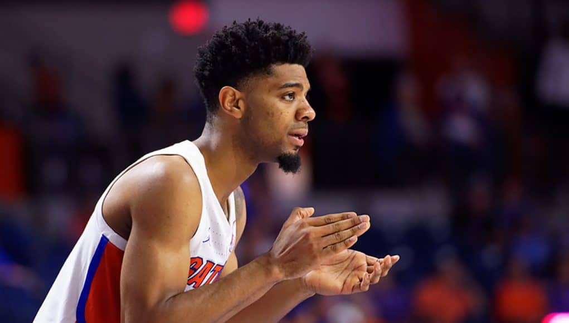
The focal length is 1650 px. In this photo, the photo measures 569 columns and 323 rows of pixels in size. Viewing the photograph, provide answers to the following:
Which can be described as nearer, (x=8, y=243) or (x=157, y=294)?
(x=157, y=294)

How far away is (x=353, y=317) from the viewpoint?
17.7 meters

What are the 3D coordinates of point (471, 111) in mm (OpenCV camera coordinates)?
(2640, -705, 23266)

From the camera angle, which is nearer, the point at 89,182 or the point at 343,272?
the point at 343,272

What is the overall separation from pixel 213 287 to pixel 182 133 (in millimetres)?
14609

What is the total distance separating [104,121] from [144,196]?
19.6 m

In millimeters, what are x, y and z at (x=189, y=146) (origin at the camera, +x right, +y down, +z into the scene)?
(-431, -67, 7480)

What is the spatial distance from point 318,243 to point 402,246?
1450cm

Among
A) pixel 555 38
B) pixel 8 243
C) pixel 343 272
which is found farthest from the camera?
pixel 555 38

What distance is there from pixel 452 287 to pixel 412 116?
4237 mm

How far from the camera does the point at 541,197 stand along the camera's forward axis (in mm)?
23891

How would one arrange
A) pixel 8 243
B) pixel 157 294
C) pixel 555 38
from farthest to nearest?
pixel 555 38 → pixel 8 243 → pixel 157 294

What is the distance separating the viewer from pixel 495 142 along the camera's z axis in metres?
23.2

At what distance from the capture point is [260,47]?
748 cm

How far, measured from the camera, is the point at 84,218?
19.0 m

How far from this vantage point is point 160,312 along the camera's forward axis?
254 inches

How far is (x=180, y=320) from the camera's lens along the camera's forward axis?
254 inches

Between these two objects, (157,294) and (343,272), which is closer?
(157,294)

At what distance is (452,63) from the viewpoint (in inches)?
1096

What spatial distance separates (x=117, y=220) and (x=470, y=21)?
22043 mm

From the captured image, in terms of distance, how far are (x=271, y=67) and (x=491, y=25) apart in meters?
21.3

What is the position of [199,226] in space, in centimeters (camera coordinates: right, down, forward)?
(-36, 28, 704)

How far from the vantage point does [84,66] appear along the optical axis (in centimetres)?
2681
